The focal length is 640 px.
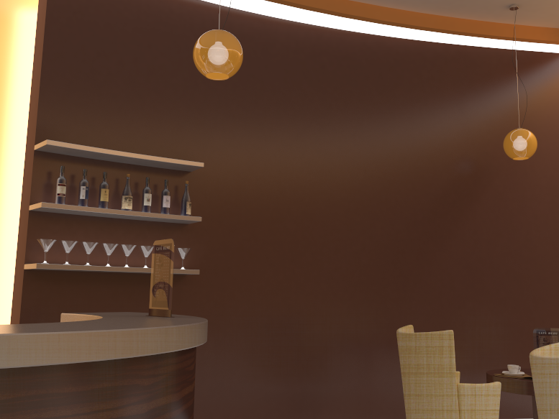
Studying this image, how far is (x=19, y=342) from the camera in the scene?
1943 mm

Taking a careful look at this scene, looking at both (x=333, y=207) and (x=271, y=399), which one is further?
(x=333, y=207)

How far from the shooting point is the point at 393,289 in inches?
236

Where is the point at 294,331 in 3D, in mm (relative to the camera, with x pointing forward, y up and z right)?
(5659, -1076, 134)

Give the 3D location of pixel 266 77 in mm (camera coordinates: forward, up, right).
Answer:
(5835, 1212, -119)

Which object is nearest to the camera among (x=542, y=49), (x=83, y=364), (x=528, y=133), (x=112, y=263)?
(x=83, y=364)

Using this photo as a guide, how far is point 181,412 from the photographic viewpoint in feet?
8.96

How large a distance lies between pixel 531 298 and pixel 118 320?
4.66 meters

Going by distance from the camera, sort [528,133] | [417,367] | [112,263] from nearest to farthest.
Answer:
[417,367], [112,263], [528,133]

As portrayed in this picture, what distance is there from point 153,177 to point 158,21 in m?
1.35

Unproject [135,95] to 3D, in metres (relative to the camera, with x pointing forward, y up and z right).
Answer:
(5.21, 0.93, -1.18)

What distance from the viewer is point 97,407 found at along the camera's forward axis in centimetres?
220

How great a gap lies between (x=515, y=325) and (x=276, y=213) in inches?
103

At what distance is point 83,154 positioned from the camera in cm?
480

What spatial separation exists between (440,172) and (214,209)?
7.61 ft

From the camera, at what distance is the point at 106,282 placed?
194 inches

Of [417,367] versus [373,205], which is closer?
[417,367]

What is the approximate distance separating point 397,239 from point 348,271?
23.2 inches

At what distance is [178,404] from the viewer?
2.69 metres

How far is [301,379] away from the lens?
222 inches

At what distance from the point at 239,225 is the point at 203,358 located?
115 cm

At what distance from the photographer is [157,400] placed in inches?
98.1
